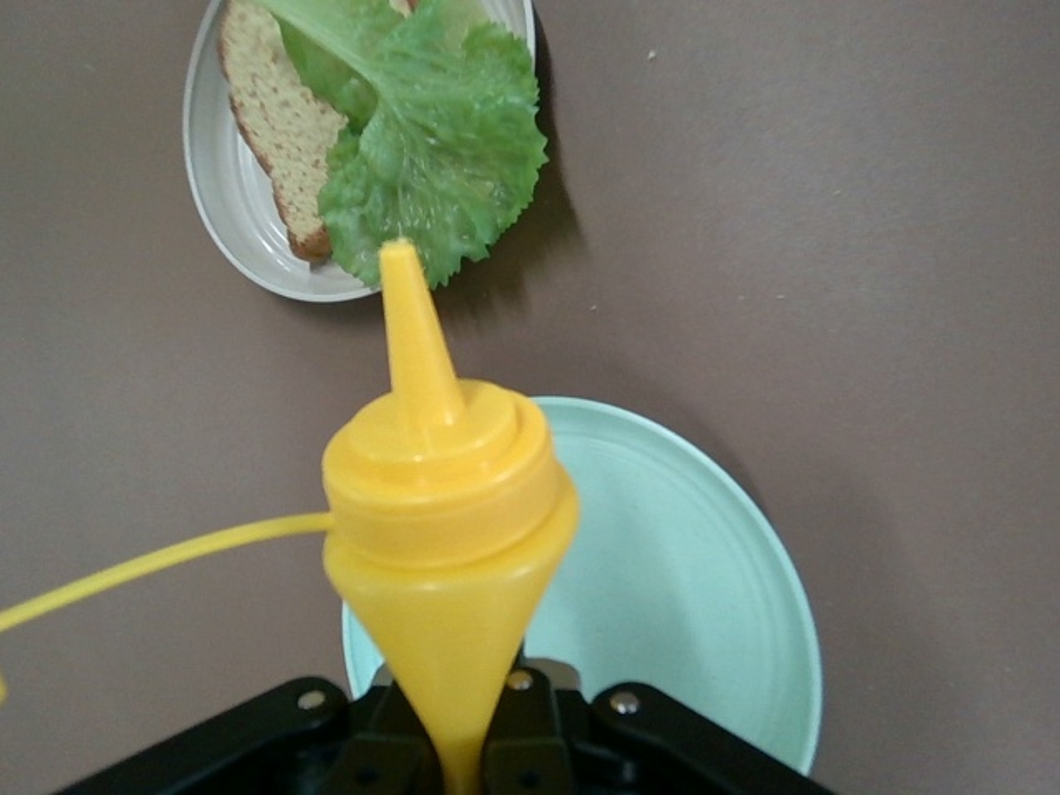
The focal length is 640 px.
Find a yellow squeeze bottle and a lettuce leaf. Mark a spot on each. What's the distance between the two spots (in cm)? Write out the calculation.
Yellow squeeze bottle: at (451, 492), depth ≈ 9.0 cm
Lettuce leaf: at (436, 161), depth ≈ 25.8 cm
Offset across the image ≈ 11.3 cm
Depth offset = 25.8 - 9.0 = 16.8 cm
Straight-line distance = sqrt(offset across the image^2 + depth offset^2) = sqrt(11.3^2 + 16.8^2) = 20.2 cm
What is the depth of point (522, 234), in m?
0.287
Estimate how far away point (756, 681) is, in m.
0.238
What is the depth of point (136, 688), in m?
0.377
